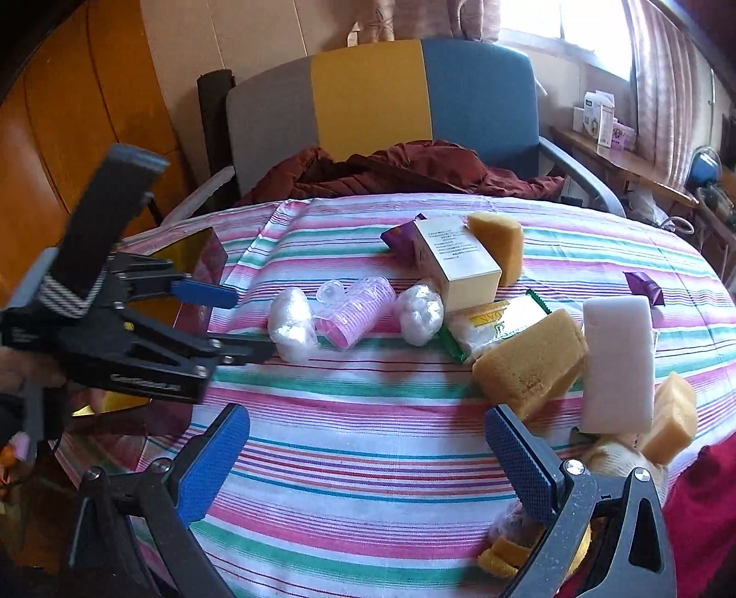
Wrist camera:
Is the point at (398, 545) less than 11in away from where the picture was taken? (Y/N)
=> Y
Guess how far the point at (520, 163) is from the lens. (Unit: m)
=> 0.73m from the camera.
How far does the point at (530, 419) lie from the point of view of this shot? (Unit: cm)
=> Maybe 17cm.
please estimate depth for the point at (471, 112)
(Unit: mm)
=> The depth is 664mm.
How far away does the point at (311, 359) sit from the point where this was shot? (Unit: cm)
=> It's 24cm away.
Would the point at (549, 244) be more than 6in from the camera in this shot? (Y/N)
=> Y
